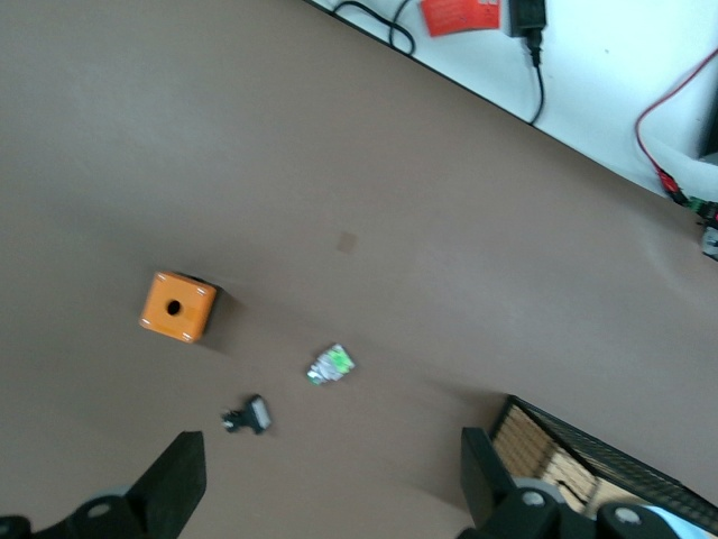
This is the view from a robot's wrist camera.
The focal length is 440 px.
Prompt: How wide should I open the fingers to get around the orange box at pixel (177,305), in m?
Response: About 0.083 m.

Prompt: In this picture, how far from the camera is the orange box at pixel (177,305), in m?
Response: It's roughly 0.587 m from the lens.

